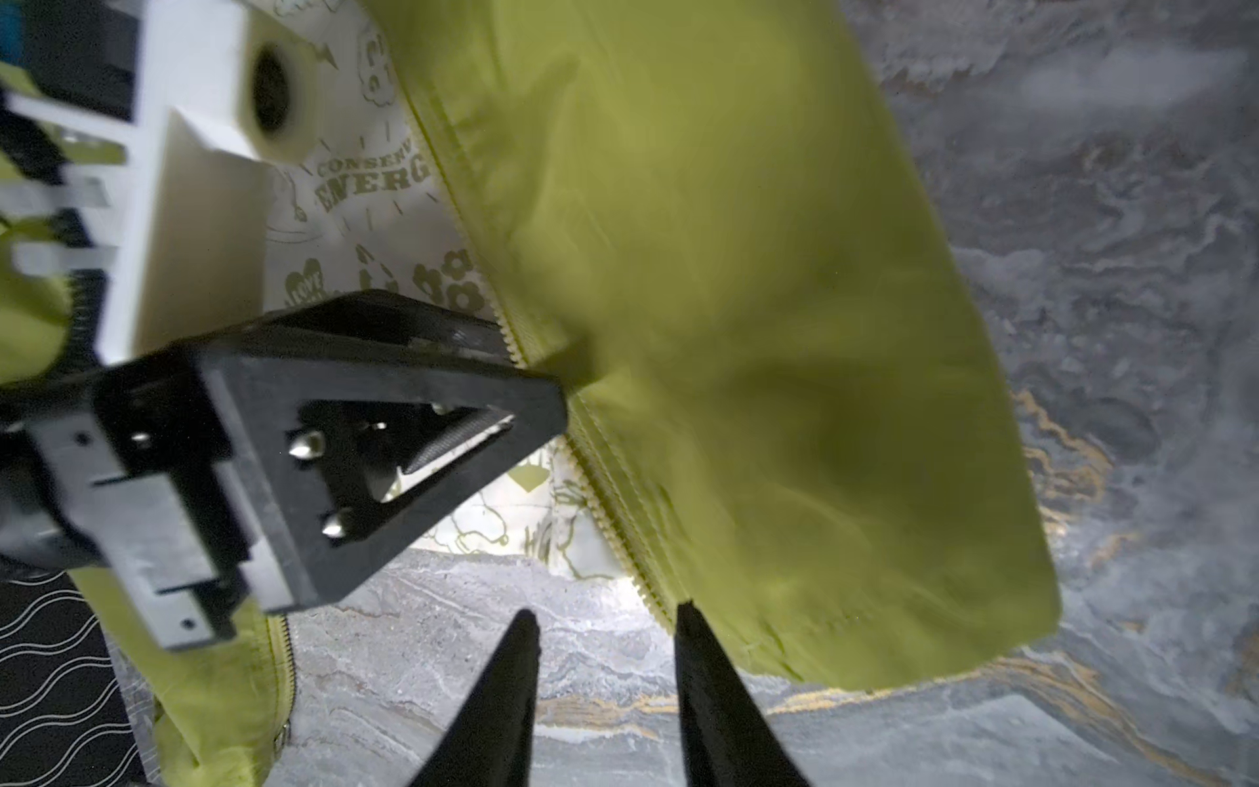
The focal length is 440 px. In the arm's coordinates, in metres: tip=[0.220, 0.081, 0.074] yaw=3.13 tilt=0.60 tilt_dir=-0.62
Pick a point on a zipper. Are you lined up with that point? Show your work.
Zipper: pixel (614, 490)
Spot straight below the gripper: (691, 522)
Offset right in the image ≈ -0.027 m
Offset up in the image ≈ 0.007 m
Image right, in the arm's axes = (cos(yaw), sin(yaw)) = (cos(3.13), sin(3.13)) = (-1.000, 0.012)
Image up, in the arm's axes = (-sin(yaw), cos(yaw)) = (-0.012, -1.000)
Move = offset right × image right + offset up × image up = -0.027 × (-1.000, 0.012) + 0.007 × (-0.012, -1.000) = (0.027, -0.007) m
Goal = tip + move = (0.220, 0.081) + (0.027, -0.007) = (0.247, 0.074) m
Distance to move = √(0.027² + (-0.007)²) = 0.028 m
Lined up (within 0.02 m)? 0.028 ≥ 0.02, so no
